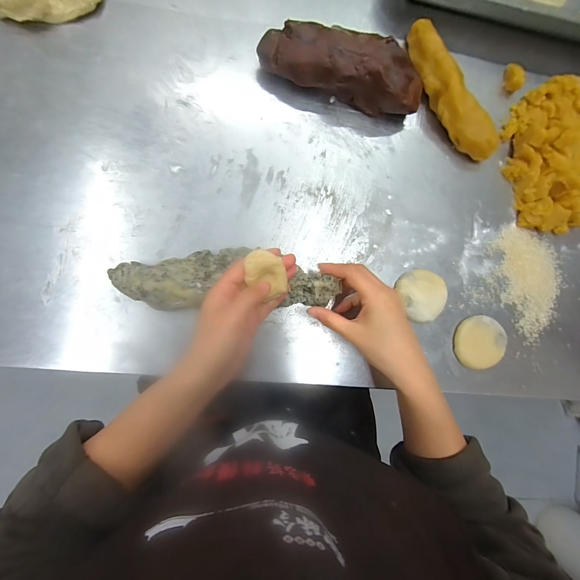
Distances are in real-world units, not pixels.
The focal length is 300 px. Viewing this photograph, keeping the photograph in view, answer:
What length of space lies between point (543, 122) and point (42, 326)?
2.148 feet

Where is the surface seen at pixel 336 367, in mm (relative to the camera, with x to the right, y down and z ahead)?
(57, 96, 365)

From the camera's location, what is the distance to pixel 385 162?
0.382 m

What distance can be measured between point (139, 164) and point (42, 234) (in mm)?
136

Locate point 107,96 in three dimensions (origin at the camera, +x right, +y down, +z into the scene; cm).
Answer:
(-21.8, -23.1, 35.1)

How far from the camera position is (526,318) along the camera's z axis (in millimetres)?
392

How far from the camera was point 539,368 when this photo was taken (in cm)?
39.3

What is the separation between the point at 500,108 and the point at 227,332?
18.20 inches

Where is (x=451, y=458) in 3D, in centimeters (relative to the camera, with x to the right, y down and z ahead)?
(15.9, 16.6, 29.1)

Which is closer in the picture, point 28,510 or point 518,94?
point 28,510

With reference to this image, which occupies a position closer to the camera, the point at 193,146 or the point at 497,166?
the point at 193,146

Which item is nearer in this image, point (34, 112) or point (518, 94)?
point (34, 112)

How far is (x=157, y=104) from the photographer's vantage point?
358 millimetres

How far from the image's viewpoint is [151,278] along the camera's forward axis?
0.312 m

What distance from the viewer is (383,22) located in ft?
1.286

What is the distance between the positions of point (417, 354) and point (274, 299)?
0.499 feet

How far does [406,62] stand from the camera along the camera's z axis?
1.111 feet

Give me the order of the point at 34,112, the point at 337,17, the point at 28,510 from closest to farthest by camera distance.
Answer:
the point at 28,510, the point at 34,112, the point at 337,17

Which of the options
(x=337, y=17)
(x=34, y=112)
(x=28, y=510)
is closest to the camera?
(x=28, y=510)

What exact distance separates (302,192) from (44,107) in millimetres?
317

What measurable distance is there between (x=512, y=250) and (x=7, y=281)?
2.012ft

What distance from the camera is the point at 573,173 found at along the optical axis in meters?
0.368

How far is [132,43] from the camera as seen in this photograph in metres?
0.357
